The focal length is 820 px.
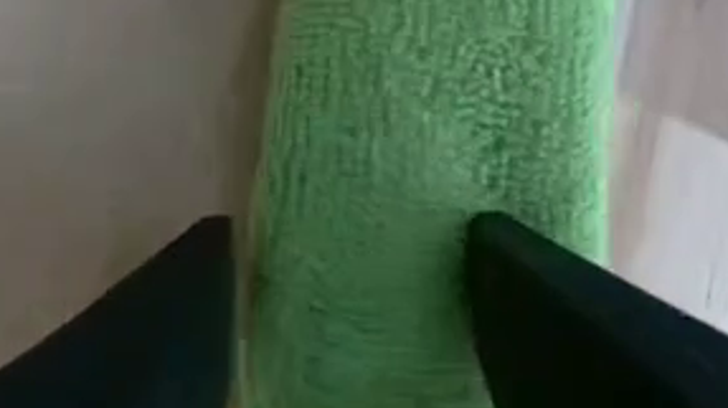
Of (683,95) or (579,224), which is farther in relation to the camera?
(683,95)

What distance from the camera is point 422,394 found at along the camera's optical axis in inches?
4.34

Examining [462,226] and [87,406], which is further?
[462,226]

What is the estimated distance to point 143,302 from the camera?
3.08 inches

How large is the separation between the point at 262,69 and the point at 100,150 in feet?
0.096

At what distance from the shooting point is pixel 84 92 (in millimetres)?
116

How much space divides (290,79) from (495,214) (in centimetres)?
3.3

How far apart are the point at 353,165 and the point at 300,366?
27mm

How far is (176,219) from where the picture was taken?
12.3cm

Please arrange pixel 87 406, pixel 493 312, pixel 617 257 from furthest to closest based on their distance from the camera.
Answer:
1. pixel 617 257
2. pixel 493 312
3. pixel 87 406

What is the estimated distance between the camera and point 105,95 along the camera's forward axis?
117 millimetres

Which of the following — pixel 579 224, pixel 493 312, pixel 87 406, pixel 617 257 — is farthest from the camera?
pixel 617 257

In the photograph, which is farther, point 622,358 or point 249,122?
point 249,122

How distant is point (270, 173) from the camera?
0.367ft

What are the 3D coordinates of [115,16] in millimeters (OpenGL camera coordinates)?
(-37, 28, -118)

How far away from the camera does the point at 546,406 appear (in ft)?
0.285

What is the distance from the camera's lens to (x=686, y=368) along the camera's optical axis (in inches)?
2.74

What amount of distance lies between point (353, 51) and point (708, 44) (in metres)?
0.105

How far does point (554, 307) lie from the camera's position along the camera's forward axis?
8.3 cm

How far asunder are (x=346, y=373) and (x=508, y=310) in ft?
0.085

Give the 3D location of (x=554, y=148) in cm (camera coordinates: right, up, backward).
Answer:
(2.6, 0.8, -11.8)

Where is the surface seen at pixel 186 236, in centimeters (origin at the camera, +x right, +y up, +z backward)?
(-2.1, -0.4, -9.7)
